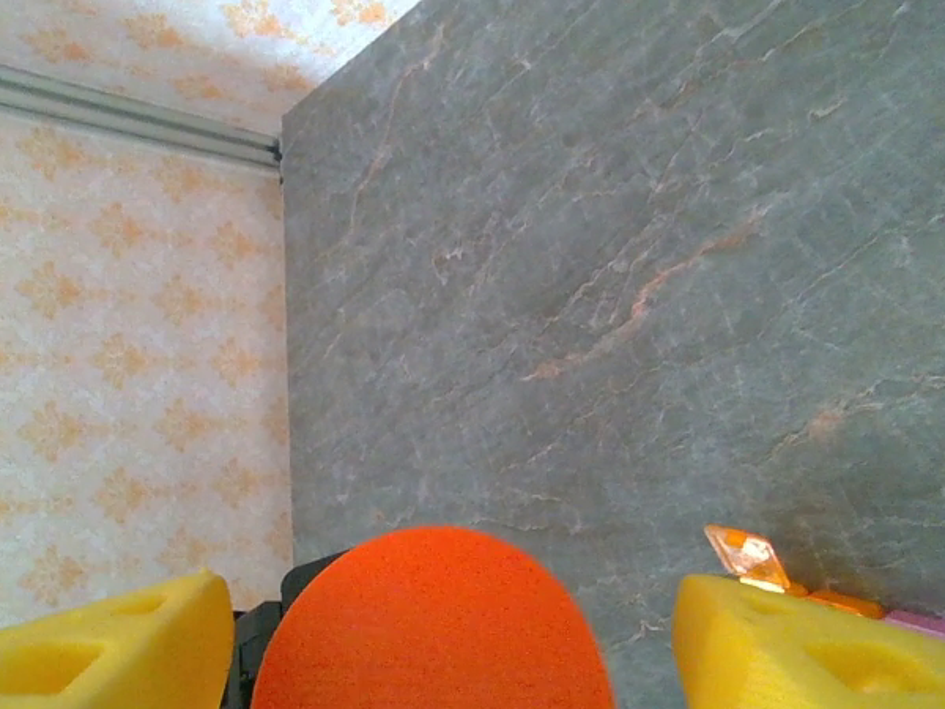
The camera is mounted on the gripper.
Is the containers located at (747, 555) supposed to come closer to the camera or go farther from the camera to get to the orange bottle located at (432, 694)? Closer
In which horizontal direction in the image should the gripper be moved to increase its clearance from the containers located at (747, 555)? Left
Find the containers located at (747, 555) in the image. Is the orange bottle located at (432, 694) to the right or left of it? Left
